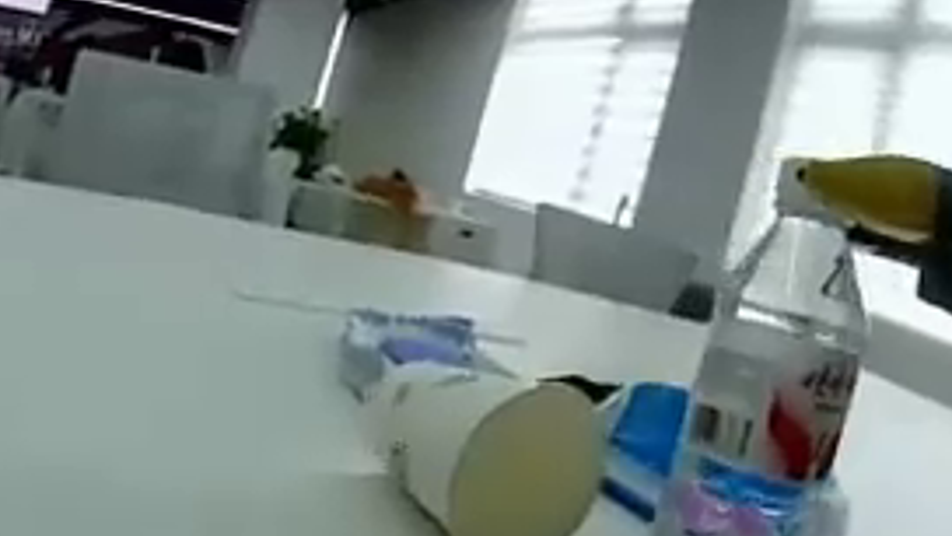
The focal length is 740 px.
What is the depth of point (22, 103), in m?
1.84
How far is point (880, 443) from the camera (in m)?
0.76
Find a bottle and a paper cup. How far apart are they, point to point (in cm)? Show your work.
Bottle: at (778, 369), depth ~ 23.0 cm
Paper cup: at (498, 457), depth ~ 26.1 cm
Offset across the image ~ 9.7 cm
Depth offset = 26.1 - 23.0 = 3.1 cm
Straight-line distance = sqrt(offset across the image**2 + depth offset**2) = sqrt(9.7**2 + 3.1**2) = 10.2 cm
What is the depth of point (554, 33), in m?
4.33
